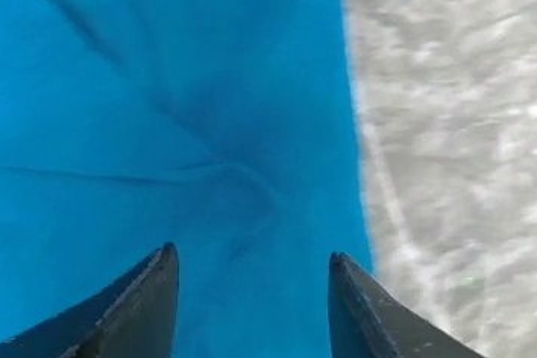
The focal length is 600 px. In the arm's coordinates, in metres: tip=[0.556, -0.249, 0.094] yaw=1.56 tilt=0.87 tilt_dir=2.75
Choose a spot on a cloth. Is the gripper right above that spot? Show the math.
Cloth: pixel (70, 41)
Where the gripper would land: (189, 229)
Error right in the image ~ -0.039 m
Error up in the image ~ 0.061 m
Image right, in the arm's axes = (cos(yaw), sin(yaw)) = (cos(1.56), sin(1.56)) = (0.011, 1.000)
Image up, in the arm's axes = (-sin(yaw), cos(yaw)) = (-1.000, 0.011)
Move = error right * image right + error up * image up = -0.039 * (0.011, 1.000) + 0.061 * (-1.000, 0.011) = (-0.061, -0.038) m
Goal = tip + move = (0.556, -0.249) + (-0.061, -0.038) = (0.495, -0.287) m
Distance to move = sqrt((-0.061)**2 + (-0.038)**2) = 0.072 m
Lined up (within 0.02 m)? 0.072 >= 0.02, so no
